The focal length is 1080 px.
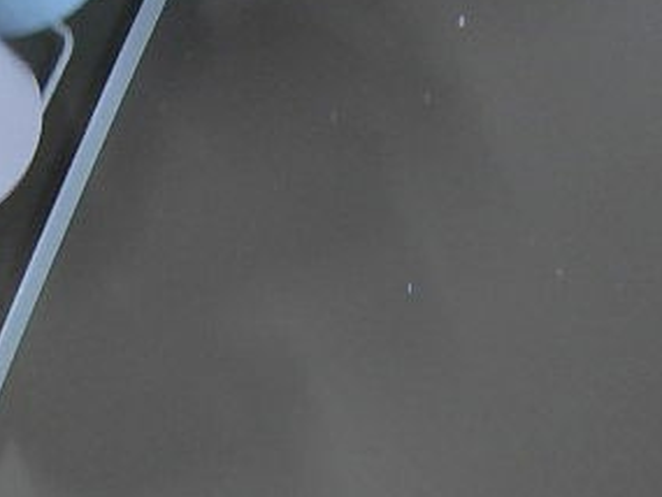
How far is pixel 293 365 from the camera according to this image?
0.390 metres

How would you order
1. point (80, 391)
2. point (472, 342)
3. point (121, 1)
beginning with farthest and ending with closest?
point (121, 1) → point (80, 391) → point (472, 342)

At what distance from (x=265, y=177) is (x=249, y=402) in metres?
0.084

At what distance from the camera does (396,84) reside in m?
0.407

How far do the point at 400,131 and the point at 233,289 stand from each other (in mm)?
84

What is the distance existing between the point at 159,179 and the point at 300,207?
0.181ft

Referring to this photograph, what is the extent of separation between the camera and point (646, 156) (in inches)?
15.03

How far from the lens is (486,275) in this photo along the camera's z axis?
1.260ft

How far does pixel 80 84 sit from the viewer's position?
1.415ft

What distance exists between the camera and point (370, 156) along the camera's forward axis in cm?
40.3

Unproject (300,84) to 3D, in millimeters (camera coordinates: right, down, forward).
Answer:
(-11, -61, 415)

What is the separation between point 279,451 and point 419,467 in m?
0.050

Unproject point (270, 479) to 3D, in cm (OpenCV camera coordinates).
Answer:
(-2.1, 8.1, 38.2)

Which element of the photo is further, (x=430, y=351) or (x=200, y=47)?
(x=200, y=47)

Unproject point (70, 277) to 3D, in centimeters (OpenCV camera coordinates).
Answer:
(-9.5, 1.1, 41.6)

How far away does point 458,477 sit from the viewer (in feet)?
1.213

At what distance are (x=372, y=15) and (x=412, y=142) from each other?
2.09 inches

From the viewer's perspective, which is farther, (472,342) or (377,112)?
(377,112)

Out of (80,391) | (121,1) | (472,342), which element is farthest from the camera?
(121,1)

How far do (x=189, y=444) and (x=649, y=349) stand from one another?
0.166 metres

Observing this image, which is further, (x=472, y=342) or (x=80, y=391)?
(x=80, y=391)

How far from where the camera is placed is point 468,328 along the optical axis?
0.381m

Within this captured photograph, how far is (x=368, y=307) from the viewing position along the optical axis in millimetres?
390
